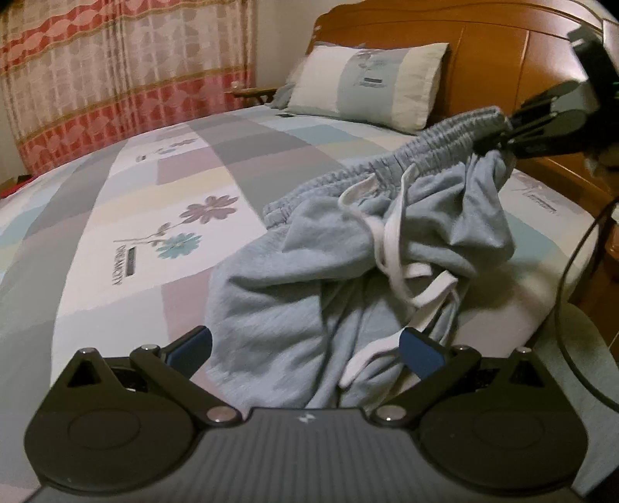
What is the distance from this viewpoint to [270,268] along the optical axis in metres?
0.197

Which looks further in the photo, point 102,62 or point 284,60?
point 284,60

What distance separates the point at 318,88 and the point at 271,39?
5.686ft

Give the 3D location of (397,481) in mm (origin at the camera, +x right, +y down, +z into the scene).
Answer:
(17, 40, 40)

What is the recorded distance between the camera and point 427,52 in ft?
2.380

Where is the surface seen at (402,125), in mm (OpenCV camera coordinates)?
(313, -445, 842)

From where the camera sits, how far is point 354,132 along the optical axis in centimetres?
85.9

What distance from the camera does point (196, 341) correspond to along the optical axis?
0.120 m

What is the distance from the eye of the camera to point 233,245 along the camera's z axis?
15.61 inches

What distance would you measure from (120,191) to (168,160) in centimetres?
19.5

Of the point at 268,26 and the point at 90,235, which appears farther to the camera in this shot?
the point at 268,26

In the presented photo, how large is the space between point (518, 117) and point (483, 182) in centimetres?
7.8

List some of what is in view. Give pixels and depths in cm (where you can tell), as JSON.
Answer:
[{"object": "patchwork sheet", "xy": [135, 216], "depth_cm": 48.9}, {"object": "wooden headboard", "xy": [504, 45]}, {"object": "waistband", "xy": [448, 135], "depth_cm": 23.9}, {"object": "white drawstring", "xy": [390, 240]}, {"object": "black cable", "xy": [559, 301]}, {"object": "pillow", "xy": [367, 83], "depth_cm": 85.9}]

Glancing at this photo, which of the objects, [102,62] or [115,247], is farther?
[102,62]

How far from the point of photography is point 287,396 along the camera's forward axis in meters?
0.180

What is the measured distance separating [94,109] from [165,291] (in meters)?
2.379

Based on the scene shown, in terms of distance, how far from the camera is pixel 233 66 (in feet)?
6.711

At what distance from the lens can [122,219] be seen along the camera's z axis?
1.578ft
